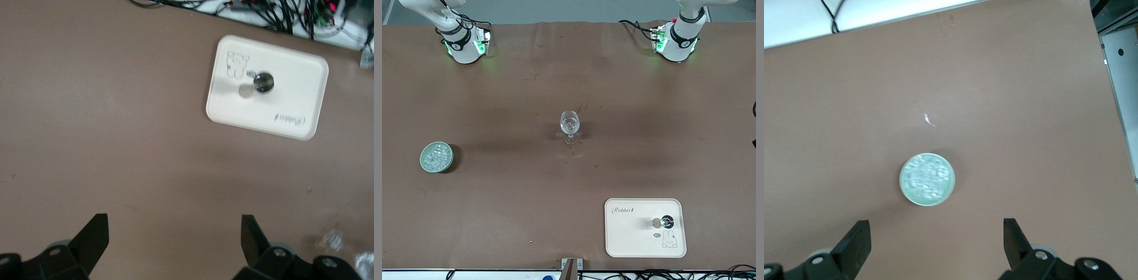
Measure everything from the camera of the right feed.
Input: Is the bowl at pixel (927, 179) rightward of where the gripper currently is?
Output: No
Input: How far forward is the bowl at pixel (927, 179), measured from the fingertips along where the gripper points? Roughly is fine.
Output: Approx. 0.42 m
